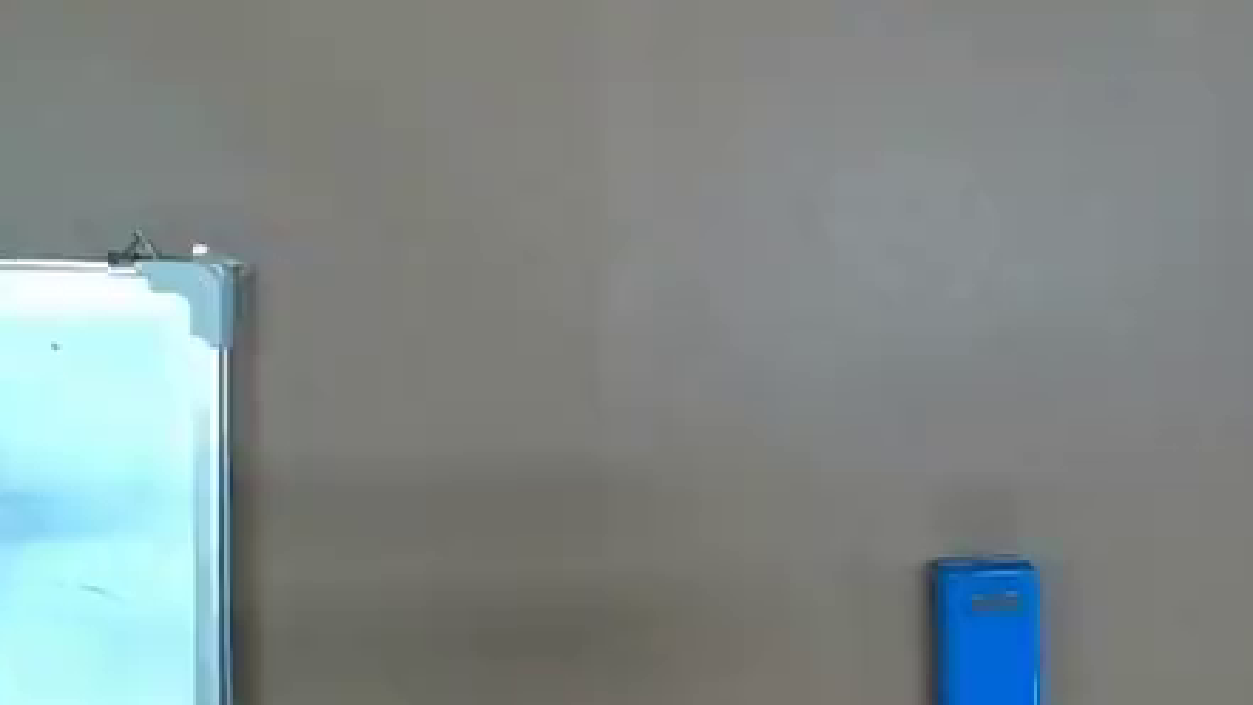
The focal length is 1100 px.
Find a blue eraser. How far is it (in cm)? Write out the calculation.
Position in the image: (987, 598)
Edges: (937, 661), (1042, 659)
Size in the image = √((1042 - 937)² + (661 - 659)²) = 105 px
Physical size ≈ 5.7 cm
Distance = focal length · physical size / size in the image = 1100 · 5.7 / 105 = 59.7 cm
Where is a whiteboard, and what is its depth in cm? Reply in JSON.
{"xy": [35, 629], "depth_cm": 61.3}
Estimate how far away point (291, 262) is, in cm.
61.1
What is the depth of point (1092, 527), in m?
0.624
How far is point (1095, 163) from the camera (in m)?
0.612
